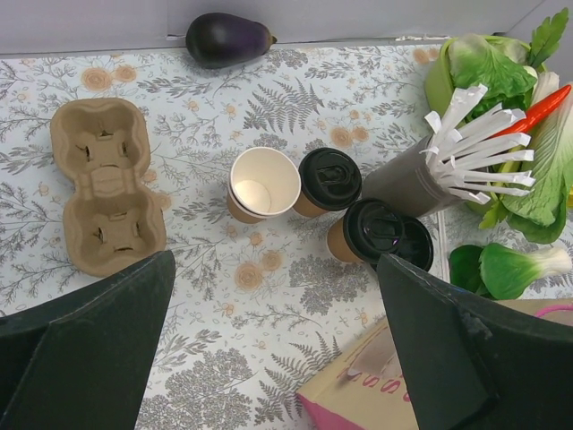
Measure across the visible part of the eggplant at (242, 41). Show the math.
Actual size: about 14.4 cm
Edges: (185, 41), (274, 41)
Size in pixels = 274 - 185 = 89 px
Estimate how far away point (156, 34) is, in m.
0.536
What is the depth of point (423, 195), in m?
0.471
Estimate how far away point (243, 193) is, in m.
0.491
